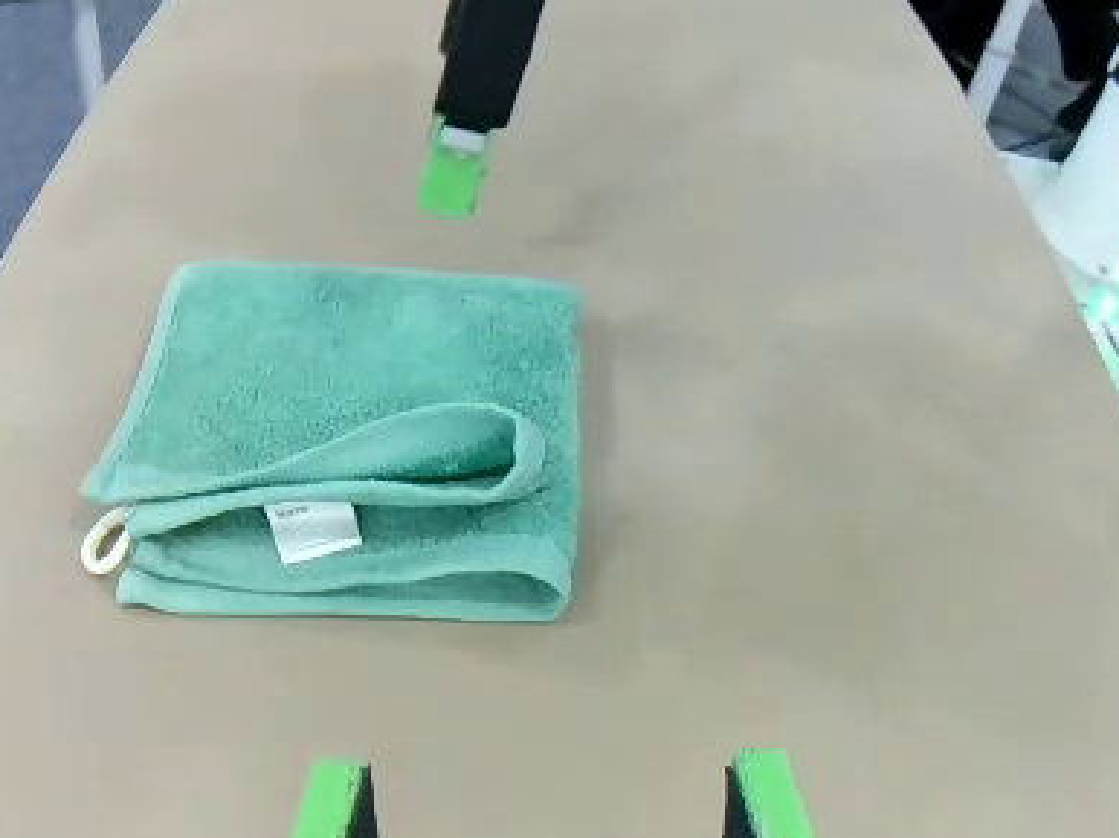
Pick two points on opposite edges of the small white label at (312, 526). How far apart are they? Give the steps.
Physical size ≈ 3.1 cm
Edge pixels: (274, 536), (353, 516)
Apparent size = √((353 - 274)² + (536 - 516)²) = 81 px
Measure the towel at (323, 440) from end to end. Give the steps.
Physical size ≈ 19.2 cm
Edge pixels: (115, 436), (579, 447)
Apparent size = √((579 - 115)² + (447 - 436)²) = 464 px
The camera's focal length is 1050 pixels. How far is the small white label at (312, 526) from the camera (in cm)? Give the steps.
Depth = focal length × physical size / apparent size = 1050 × 3.1 / 81 = 40.2 cm
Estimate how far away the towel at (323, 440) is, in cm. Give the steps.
Depth = focal length × physical size / apparent size = 1050 × 19.2 / 464 = 43.4 cm
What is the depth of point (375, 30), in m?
0.658
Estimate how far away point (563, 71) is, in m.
0.644
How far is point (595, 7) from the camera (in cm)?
71.0
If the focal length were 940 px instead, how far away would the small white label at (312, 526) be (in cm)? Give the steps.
Depth = focal length × physical size / apparent size = 940 × 3.1 / 81 = 36.0 cm
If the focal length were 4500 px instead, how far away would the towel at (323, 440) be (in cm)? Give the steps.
Depth = focal length × physical size / apparent size = 4500 × 19.2 / 464 = 186.2 cm
